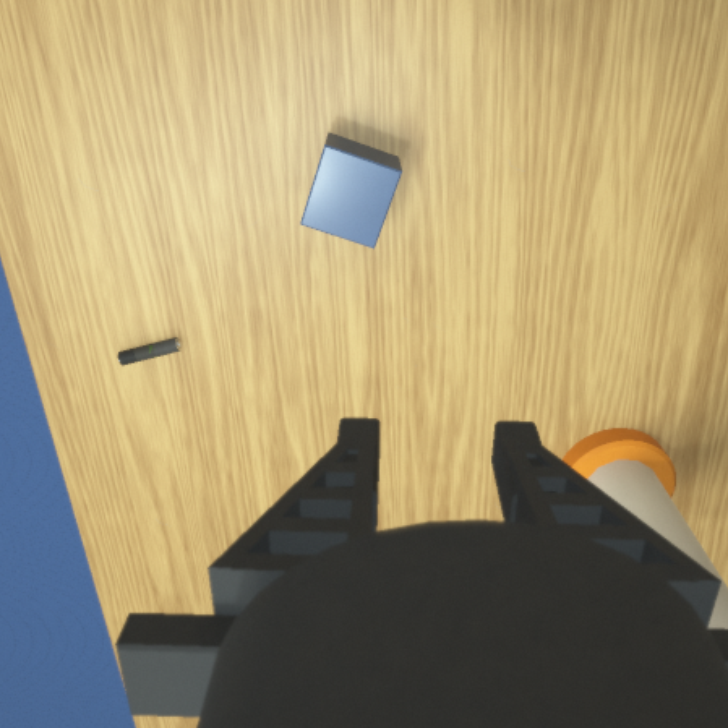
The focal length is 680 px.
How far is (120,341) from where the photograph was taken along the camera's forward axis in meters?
0.491

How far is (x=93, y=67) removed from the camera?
405 millimetres

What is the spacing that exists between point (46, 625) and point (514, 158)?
1815 mm

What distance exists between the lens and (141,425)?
525mm

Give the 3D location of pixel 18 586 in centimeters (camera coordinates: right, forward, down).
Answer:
(-85.4, 172.0, 54.8)

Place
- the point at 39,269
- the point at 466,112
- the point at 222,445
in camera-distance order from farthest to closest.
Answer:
the point at 222,445, the point at 39,269, the point at 466,112

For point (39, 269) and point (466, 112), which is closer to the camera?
point (466, 112)

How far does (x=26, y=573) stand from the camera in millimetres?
1700

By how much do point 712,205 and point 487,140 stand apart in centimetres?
16.1

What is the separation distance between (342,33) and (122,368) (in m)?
0.281

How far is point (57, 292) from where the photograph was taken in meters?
0.474

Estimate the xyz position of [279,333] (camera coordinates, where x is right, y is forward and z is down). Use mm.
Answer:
(-61, 489, -23)

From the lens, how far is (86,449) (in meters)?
0.535

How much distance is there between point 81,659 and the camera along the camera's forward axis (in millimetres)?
1840

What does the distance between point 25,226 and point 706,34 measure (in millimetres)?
450

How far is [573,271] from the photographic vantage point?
467mm
